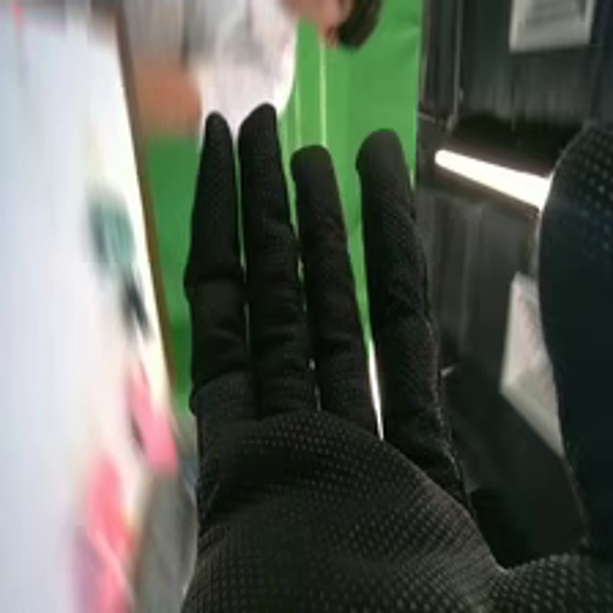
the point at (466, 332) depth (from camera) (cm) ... 227.8
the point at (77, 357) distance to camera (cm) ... 24.7
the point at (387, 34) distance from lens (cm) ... 131.3
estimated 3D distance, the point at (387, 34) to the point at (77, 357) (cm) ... 136.3
